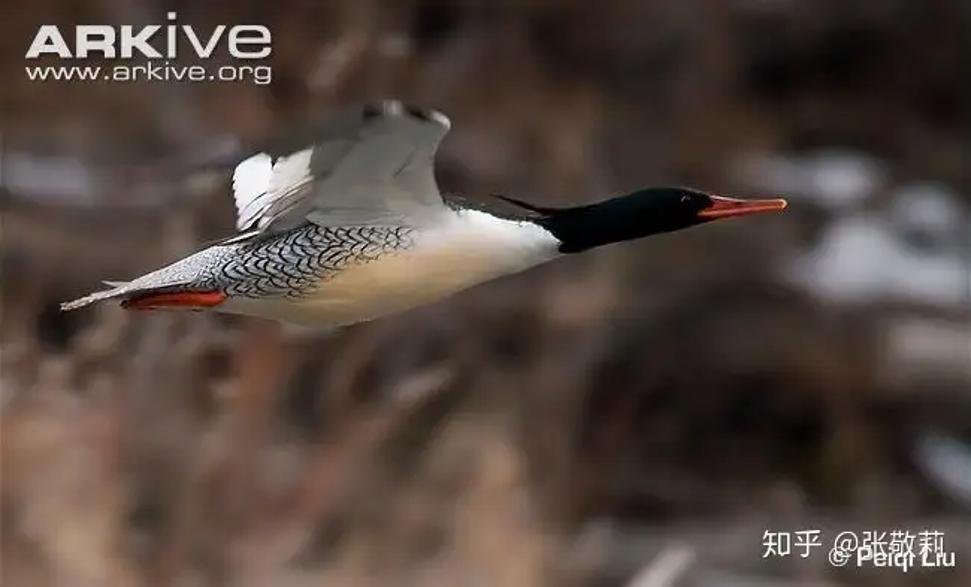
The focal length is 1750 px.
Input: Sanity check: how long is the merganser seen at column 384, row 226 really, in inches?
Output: Roughly 22.4 in
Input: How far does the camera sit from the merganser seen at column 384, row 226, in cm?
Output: Roughly 136.7 cm
